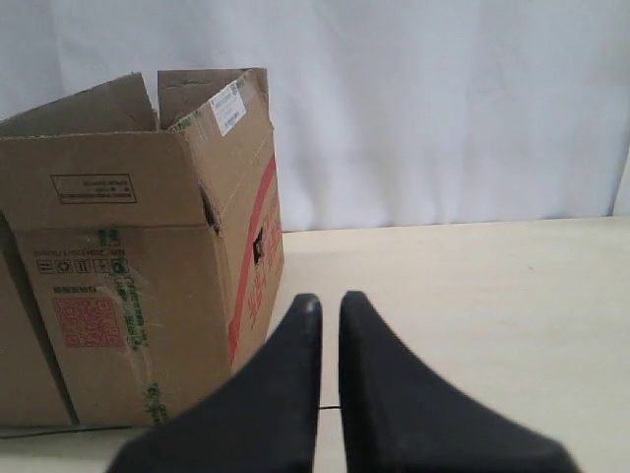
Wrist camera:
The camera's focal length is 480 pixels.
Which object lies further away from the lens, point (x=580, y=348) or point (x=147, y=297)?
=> point (x=580, y=348)
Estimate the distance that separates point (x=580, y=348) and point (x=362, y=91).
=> about 0.379 meters
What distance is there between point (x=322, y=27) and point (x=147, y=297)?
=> about 0.405 meters
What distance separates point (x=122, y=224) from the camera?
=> about 0.313 meters
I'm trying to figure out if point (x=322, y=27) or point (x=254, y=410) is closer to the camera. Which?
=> point (x=254, y=410)
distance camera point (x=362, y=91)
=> about 0.625 meters
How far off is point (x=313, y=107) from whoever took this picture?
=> about 0.638 meters
